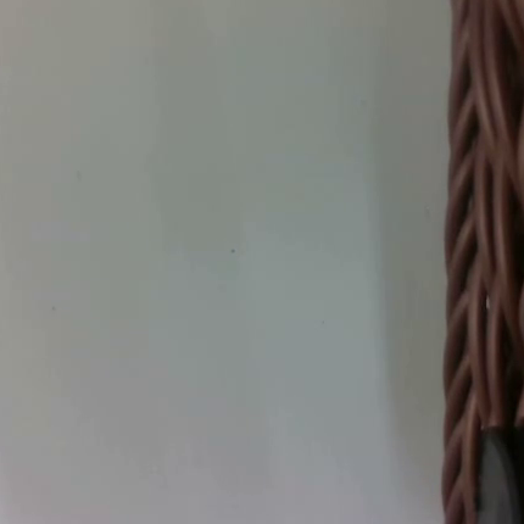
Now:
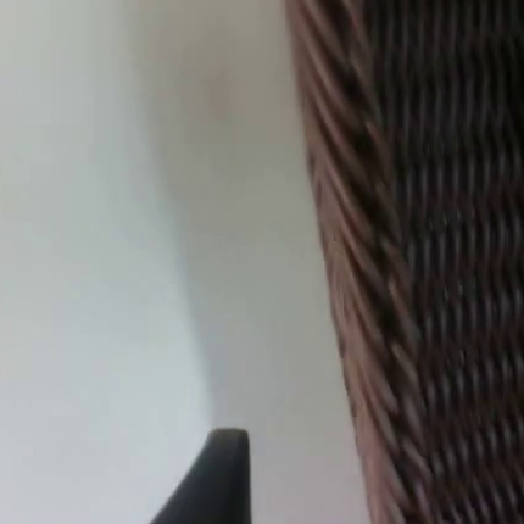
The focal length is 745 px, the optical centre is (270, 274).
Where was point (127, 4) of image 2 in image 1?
out of view
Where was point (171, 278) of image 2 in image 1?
out of view
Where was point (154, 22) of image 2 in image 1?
out of view
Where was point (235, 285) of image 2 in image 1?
out of view
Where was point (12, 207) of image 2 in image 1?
out of view
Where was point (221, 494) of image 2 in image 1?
on the gripper
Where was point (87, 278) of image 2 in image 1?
out of view
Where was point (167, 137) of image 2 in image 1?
out of view
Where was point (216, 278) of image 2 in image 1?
out of view
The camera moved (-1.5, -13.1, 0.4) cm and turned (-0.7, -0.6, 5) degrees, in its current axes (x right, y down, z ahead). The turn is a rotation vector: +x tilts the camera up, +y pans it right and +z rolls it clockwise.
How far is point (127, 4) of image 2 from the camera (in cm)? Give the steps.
Same point in image 1: out of view, so can't triangulate
Estimated depth ≈ 21.1 cm
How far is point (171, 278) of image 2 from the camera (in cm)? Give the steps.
Same point in image 1: out of view, so can't triangulate
Estimated depth ≈ 22.5 cm
